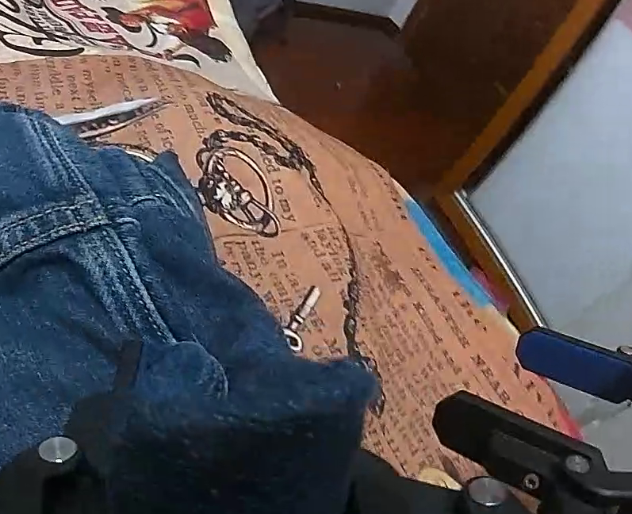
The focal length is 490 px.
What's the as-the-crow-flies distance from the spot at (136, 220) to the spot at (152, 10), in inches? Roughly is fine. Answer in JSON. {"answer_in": 18}
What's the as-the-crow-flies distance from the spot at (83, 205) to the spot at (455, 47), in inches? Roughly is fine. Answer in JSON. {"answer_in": 83}
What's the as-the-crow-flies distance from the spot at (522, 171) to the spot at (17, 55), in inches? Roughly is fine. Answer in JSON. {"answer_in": 48}
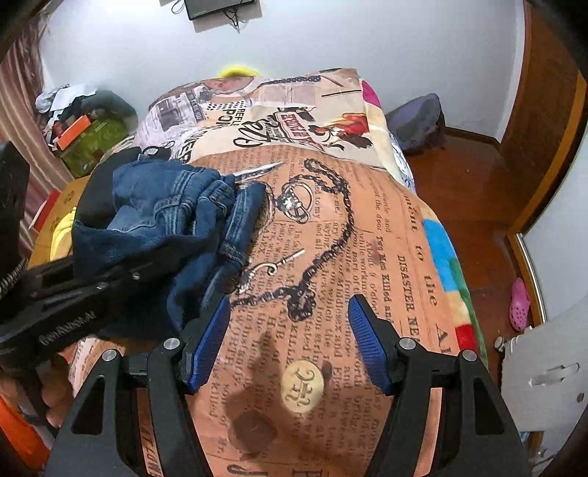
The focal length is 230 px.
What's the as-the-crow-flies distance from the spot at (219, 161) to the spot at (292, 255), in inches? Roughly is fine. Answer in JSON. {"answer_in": 9}
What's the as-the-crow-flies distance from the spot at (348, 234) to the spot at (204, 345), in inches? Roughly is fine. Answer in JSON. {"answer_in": 7}
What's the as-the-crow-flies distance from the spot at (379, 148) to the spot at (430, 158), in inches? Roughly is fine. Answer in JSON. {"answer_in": 41}
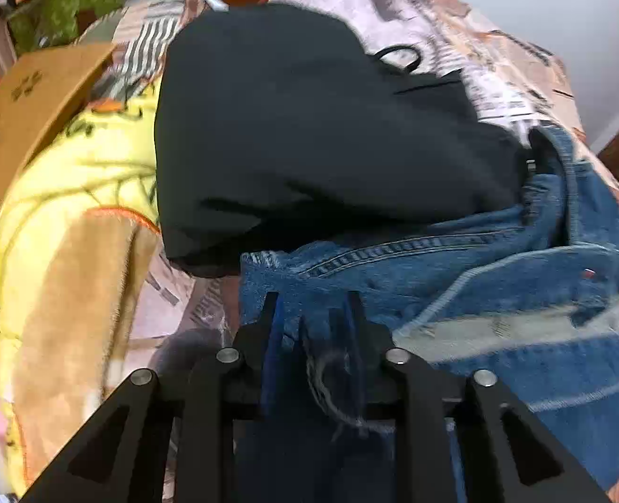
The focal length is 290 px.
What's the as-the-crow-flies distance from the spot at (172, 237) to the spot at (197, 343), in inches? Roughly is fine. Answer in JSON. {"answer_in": 3}
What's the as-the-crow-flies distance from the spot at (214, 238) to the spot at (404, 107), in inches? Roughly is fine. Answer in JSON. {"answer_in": 6}
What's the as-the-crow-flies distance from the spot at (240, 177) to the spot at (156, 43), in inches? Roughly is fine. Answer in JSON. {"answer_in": 25}
